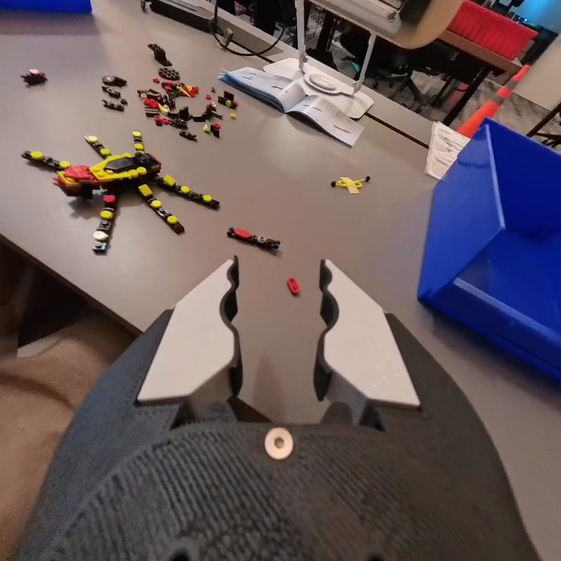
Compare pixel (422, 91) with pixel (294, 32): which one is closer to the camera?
Depth-wise, of pixel (422, 91) and pixel (294, 32), the nearer is pixel (294, 32).
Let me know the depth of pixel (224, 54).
Pixel (224, 54) sits 47.9 cm from the camera.
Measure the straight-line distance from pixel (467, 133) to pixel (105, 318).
The distance separating pixel (467, 133) and pixel (105, 318) is roughly 342.8 cm.
